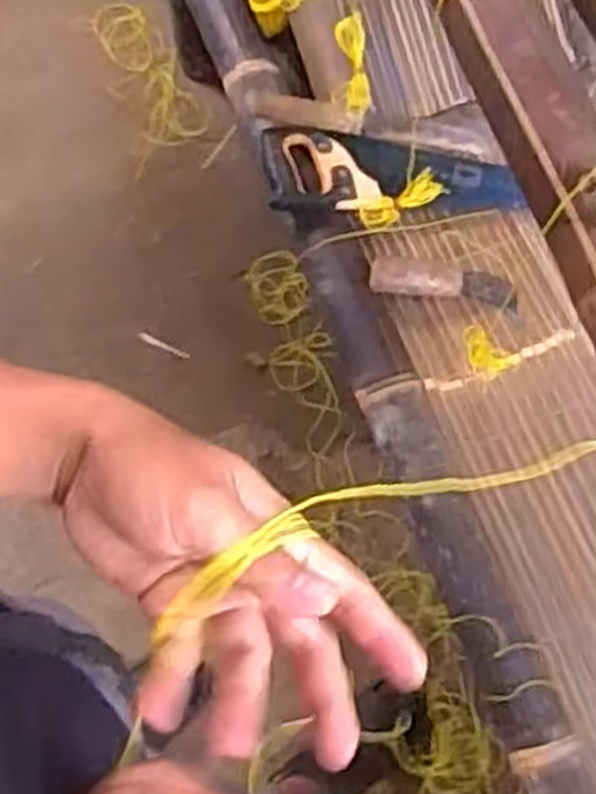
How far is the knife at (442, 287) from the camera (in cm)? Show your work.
Edge pixels: (369, 272), (517, 294)
Actual size parallel to the image plane ≈ 18.7 cm
Apparent size = √((517 - 369)² + (294 - 272)²) = 150 px
Focal length ≈ 980 px
Distance from the camera = focal length × actual size / apparent size = 980 × 18.7 / 150 = 122.2 cm
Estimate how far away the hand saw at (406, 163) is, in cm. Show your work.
Edge pixels: (267, 134), (515, 179)
Actual size parallel to the image plane ≈ 32.6 cm
Apparent size = √((515 - 267)² + (179 - 134)²) = 252 px
Distance from the camera = focal length × actual size / apparent size = 980 × 32.6 / 252 = 126.8 cm
